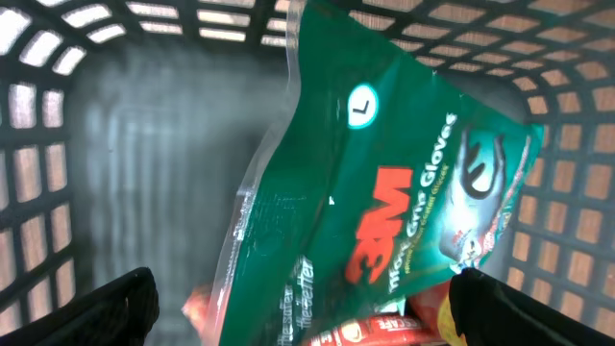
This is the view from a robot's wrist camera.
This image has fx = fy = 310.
**Question:** Depth-wise, which is further back, point (368, 198) or point (497, 65)?
**Answer:** It would be point (497, 65).

**Question:** What's the extra depth of point (460, 60) beyond point (52, 236) in inches?
**Answer:** 1.8 in more distance.

**Question:** Distance of point (368, 198) relative to point (497, 65) in inches?
**Answer:** approx 6.9 in

**Question:** If I'm looking through this camera, how far away is point (29, 269) in inches?
**Answer:** Roughly 6.2 in.

**Question:** From where this photo was taken, how far away is point (369, 305) in inches?
**Answer:** It's 6.4 in away.

**Question:** Depth estimate for point (429, 266), please. Measure in inches.
**Answer:** About 7.7 in from the camera.

